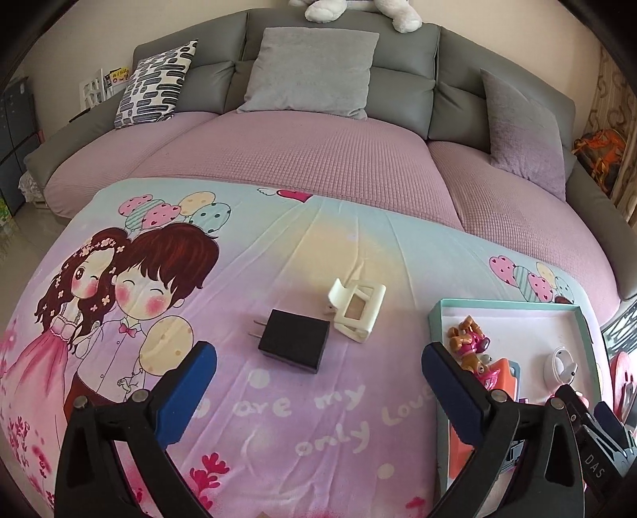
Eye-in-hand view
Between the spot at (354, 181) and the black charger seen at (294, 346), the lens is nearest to the black charger seen at (294, 346).
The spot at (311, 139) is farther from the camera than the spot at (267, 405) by 302 millimetres.
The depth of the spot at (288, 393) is 184 millimetres.
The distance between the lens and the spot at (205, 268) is 249 millimetres.
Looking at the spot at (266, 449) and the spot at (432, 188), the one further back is the spot at (432, 188).
